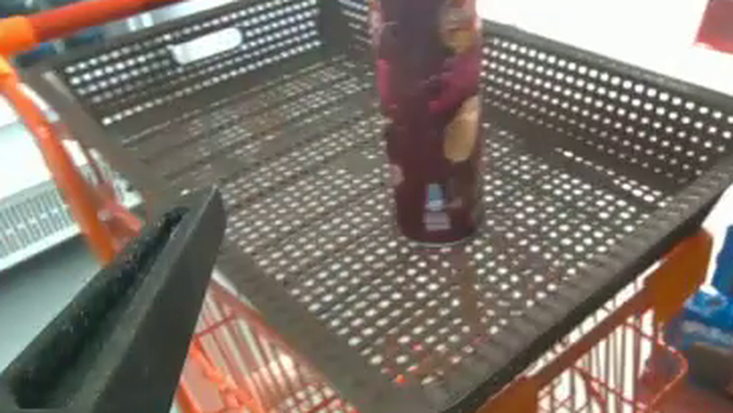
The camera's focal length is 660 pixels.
Please determine whether point (33, 379) is closer to the camera than point (588, 296). Yes.
What's the distance to point (395, 326) from the camera position? Tell me briefly. Point (395, 326) appears at a camera distance of 41.4 centimeters.
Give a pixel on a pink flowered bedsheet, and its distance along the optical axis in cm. This photo doesn't show any pink flowered bedsheet.
